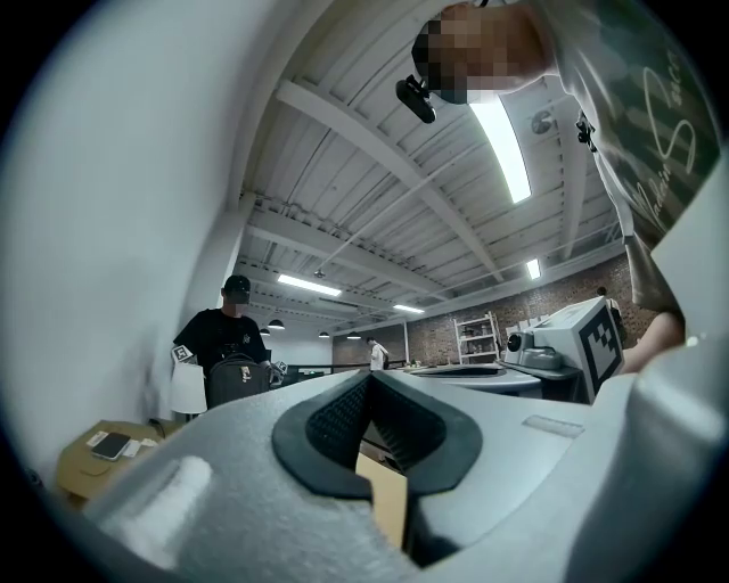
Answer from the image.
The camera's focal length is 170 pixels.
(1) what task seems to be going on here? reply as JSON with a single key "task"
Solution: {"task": "recording manipulation demonstrations with hand-held grippers"}
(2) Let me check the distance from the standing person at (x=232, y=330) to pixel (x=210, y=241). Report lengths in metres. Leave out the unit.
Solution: 1.05
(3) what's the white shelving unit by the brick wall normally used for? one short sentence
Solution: It's normally used for storing things on its shelves.
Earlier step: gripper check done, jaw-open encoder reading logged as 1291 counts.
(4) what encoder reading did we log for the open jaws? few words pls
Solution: 1291 counts
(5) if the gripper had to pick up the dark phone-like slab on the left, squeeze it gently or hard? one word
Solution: Gently
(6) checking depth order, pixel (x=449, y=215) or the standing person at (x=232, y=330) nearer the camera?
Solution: standing person at (x=232, y=330)
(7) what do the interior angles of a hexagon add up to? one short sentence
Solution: They add up to 720 degrees.
